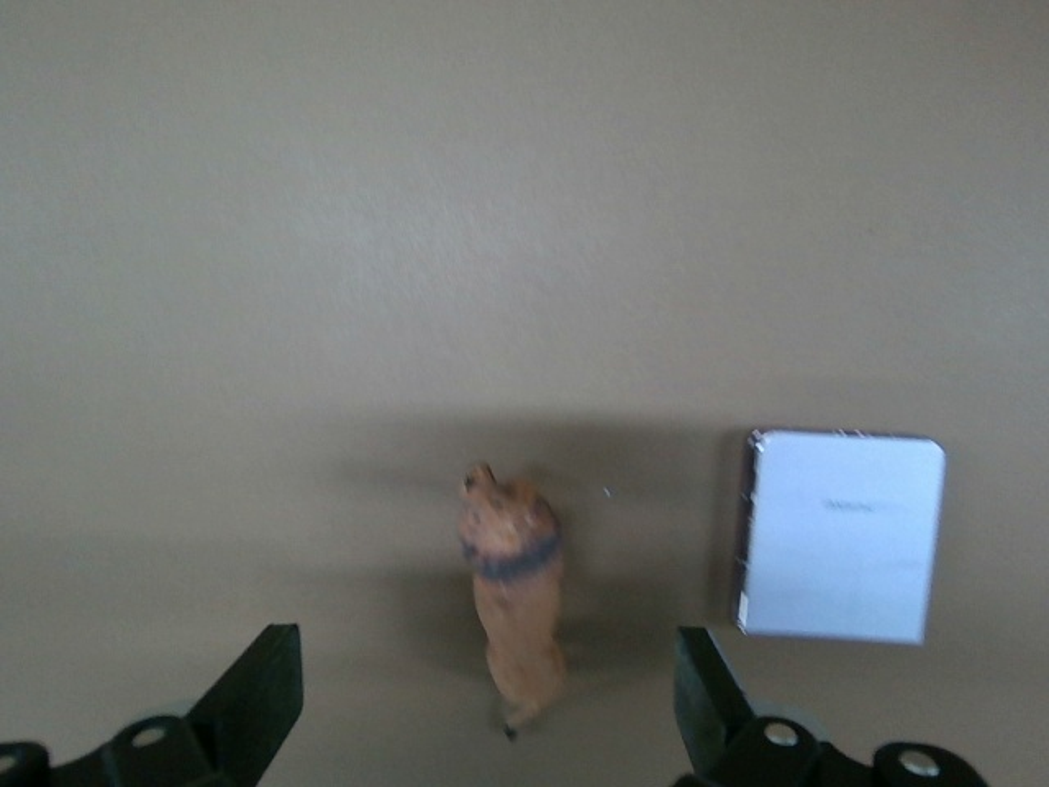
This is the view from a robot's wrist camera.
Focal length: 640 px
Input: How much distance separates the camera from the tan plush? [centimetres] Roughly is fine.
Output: 21 cm
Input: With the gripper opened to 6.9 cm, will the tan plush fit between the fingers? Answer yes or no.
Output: yes
